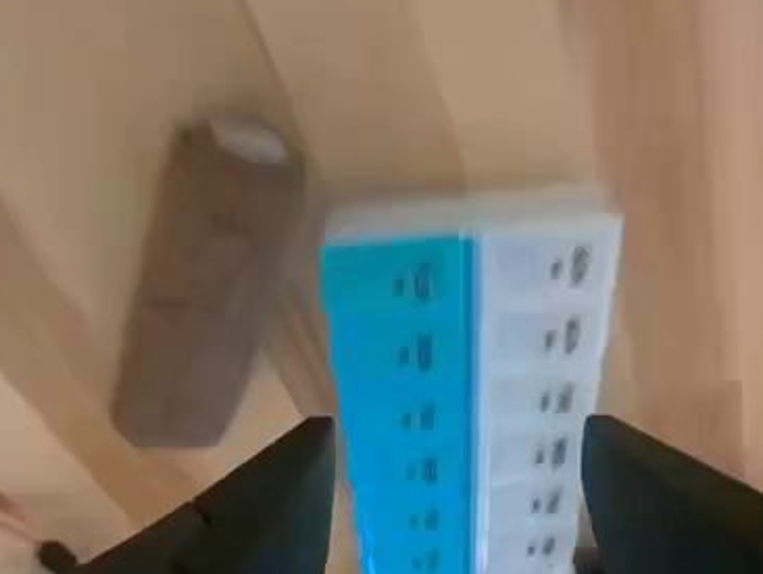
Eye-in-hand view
Q1. fingertips to the pill organiser @ 470,410, forward component along the gripper's pointing direction only in millimeters? No need to be exact. Don't use digits.
A1. one hundred fourteen millimetres

Q2. The pill organiser @ 470,410, left of the hand or right of it?
A2. right

